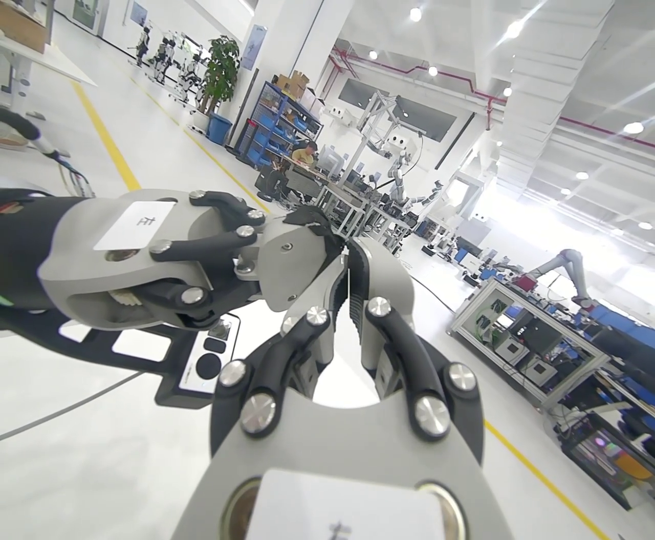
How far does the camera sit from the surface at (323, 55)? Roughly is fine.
4.7 metres.

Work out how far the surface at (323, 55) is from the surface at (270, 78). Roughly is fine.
1.3 metres.

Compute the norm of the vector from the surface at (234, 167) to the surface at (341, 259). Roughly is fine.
4.7 metres.

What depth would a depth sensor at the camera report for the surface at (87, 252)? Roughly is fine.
0.1 metres.

